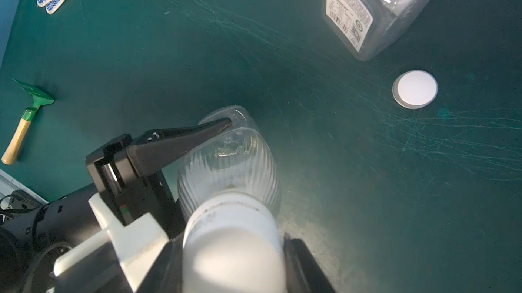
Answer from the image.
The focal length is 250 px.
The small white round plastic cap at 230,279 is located 0.3 inches from the end effector's fingertips.
